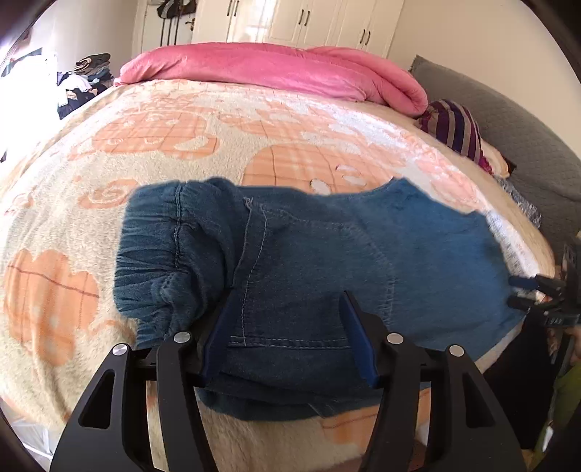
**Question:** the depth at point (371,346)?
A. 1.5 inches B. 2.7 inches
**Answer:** B. 2.7 inches

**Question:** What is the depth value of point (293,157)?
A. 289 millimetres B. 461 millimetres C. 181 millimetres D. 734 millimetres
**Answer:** A. 289 millimetres

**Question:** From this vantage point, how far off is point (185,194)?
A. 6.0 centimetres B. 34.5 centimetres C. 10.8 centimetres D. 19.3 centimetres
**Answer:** C. 10.8 centimetres

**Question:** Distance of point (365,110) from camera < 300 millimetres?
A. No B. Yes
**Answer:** A. No

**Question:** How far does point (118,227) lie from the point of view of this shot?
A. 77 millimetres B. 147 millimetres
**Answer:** B. 147 millimetres

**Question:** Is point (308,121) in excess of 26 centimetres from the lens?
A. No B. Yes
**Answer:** B. Yes

